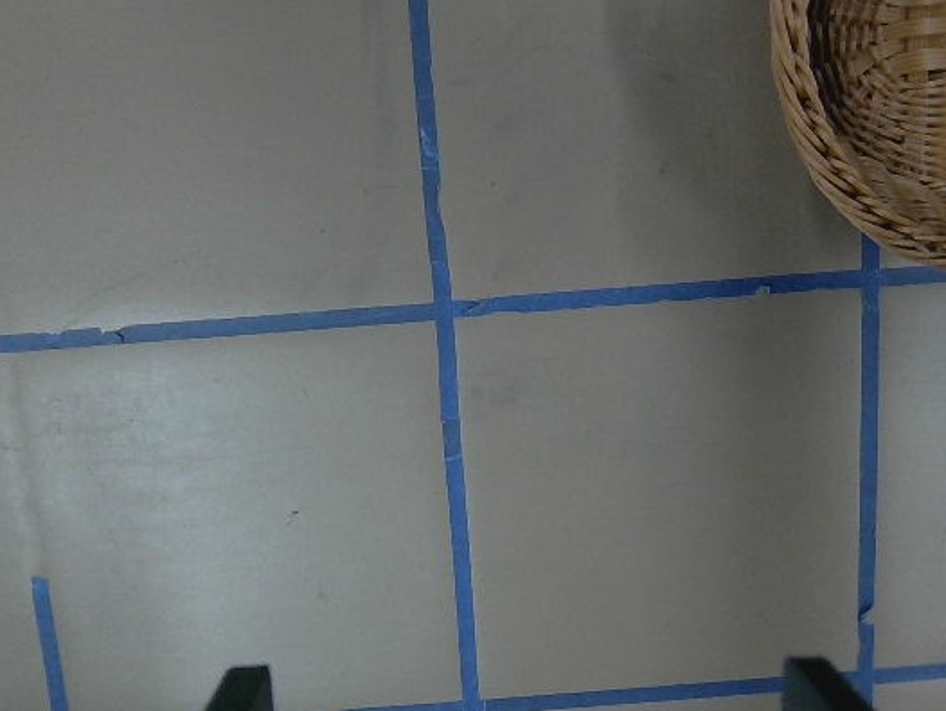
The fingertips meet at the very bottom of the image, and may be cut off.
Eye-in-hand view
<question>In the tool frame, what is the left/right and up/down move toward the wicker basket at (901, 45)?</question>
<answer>214 millimetres right, 199 millimetres up</answer>
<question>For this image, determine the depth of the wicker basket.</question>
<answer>429 millimetres</answer>
